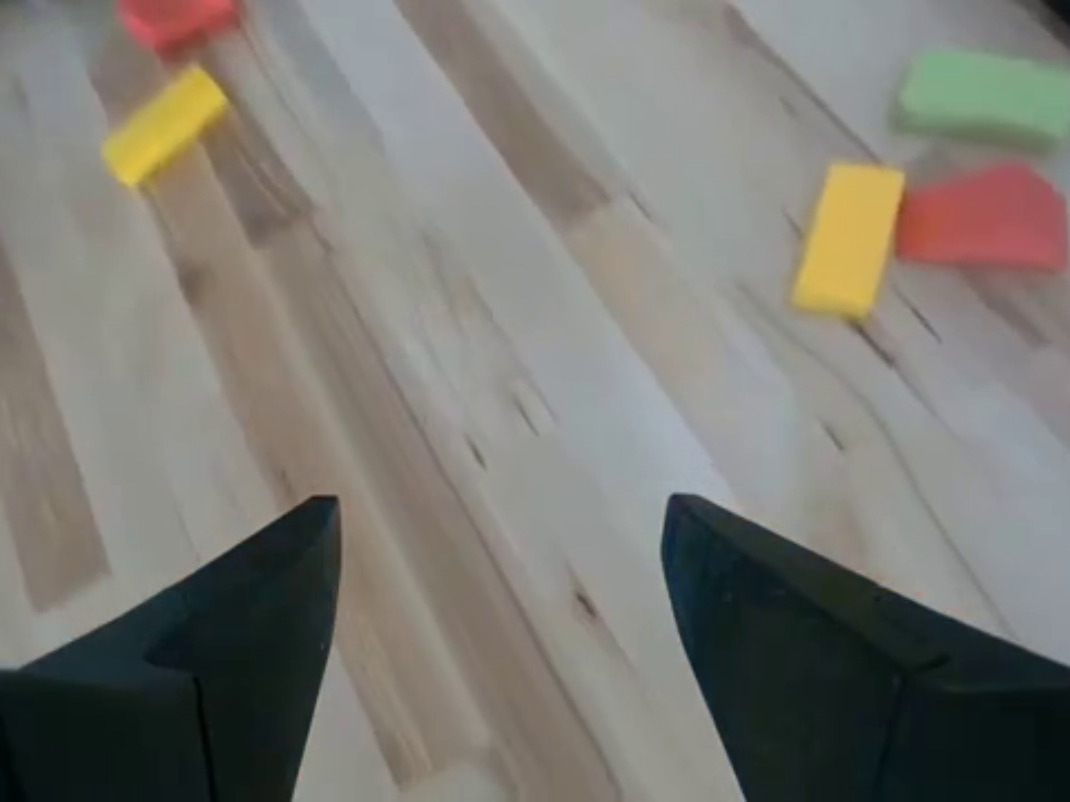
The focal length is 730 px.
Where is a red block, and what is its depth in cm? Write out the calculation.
Location: (986, 219)
Edge pixels: (981, 265), (987, 167)
Size in pixels = sqrt((987 - 981)**2 + (265 - 167)**2) = 98 px
Actual size ~ 3.8 cm
Distance from the camera = focal length * actual size / size in pixels = 730 * 3.8 / 98 = 28.3 cm
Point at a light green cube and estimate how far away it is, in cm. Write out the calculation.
Location: (986, 96)
Edge pixels: (987, 136), (997, 56)
Size in pixels = sqrt((997 - 987)**2 + (136 - 56)**2) = 81 px
Actual size ~ 3.3 cm
Distance from the camera = focal length * actual size / size in pixels = 730 * 3.3 / 81 = 29.7 cm
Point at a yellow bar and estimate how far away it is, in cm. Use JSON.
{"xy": [857, 212], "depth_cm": 29.1}
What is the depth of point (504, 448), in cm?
31.5
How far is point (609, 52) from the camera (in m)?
0.355
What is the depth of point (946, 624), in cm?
6.6
